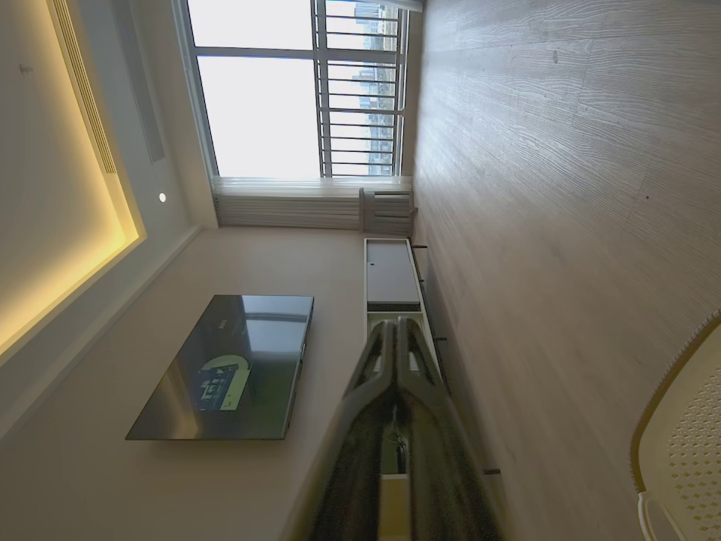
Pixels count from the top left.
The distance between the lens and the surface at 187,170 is 392 centimeters.
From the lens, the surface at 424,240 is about 308 centimeters away.
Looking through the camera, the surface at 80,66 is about 286 centimeters away.
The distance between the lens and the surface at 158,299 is 302 centimeters.
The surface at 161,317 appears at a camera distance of 282 centimeters.
